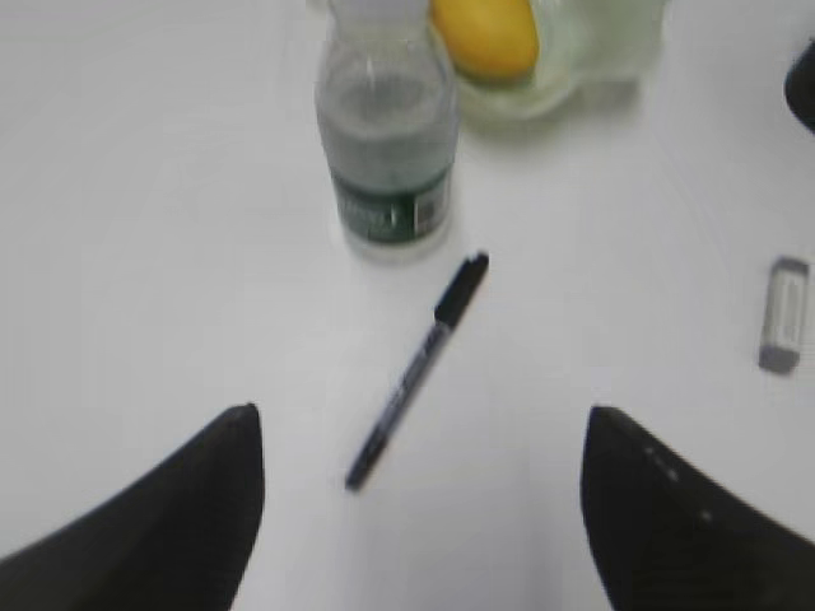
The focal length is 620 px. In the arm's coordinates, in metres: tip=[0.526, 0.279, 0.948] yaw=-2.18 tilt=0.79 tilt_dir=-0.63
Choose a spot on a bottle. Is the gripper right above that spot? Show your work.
Bottle: at (386, 85)
Going straight down, the gripper lands at: (407, 525)
Error right in the image ≈ -0.010 m
Error up in the image ≈ 0.142 m
Image right, in the arm's axes = (cos(yaw), sin(yaw)) = (cos(-2.18), sin(-2.18)) = (-0.572, -0.820)
Image up, in the arm's axes = (-sin(yaw), cos(yaw)) = (0.820, -0.572)
Move = error right × image right + error up × image up = -0.010 × (-0.572, -0.820) + 0.142 × (0.820, -0.572) = (0.122, -0.073) m
Goal = tip + move = (0.526, 0.279) + (0.122, -0.073) = (0.648, 0.206) m
Distance to move = √(0.122² + (-0.073)²) = 0.142 m
Lined up (within 0.02 m)? 0.142 ≥ 0.02, so no
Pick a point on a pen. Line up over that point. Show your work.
Pen: at (448, 312)
Going straight down, the gripper lands at: (407, 525)
Error right in the image ≈ 0.020 m
Error up in the image ≈ 0.098 m
Image right, in the arm's axes = (cos(yaw), sin(yaw)) = (cos(-2.18), sin(-2.18)) = (-0.572, -0.820)
Image up, in the arm's axes = (-sin(yaw), cos(yaw)) = (0.820, -0.572)
Move = error right × image right + error up × image up = 0.020 × (-0.572, -0.820) + 0.098 × (0.820, -0.572) = (0.069, -0.072) m
Goal = tip + move = (0.526, 0.279) + (0.069, -0.072) = (0.595, 0.207) m
Distance to move = √(0.069² + (-0.072)²) = 0.100 m
Already lined up (within 0.02 m)? 0.100 ≥ 0.02, so no
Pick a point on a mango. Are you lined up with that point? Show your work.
Mango: at (488, 35)
Going straight down, the gripper lands at: (407, 525)
Error right in the image ≈ 0.042 m
Error up in the image ≈ 0.249 m
Image right, in the arm's axes = (cos(yaw), sin(yaw)) = (cos(-2.18), sin(-2.18)) = (-0.572, -0.820)
Image up, in the arm's axes = (-sin(yaw), cos(yaw)) = (0.820, -0.572)
Move = error right × image right + error up × image up = 0.042 × (-0.572, -0.820) + 0.249 × (0.820, -0.572) = (0.180, -0.177) m
Goal = tip + move = (0.526, 0.279) + (0.180, -0.177) = (0.706, 0.102) m
Distance to move = √(0.180² + (-0.177)²) = 0.252 m
Lined up (within 0.02 m)? 0.252 ≥ 0.02, so no
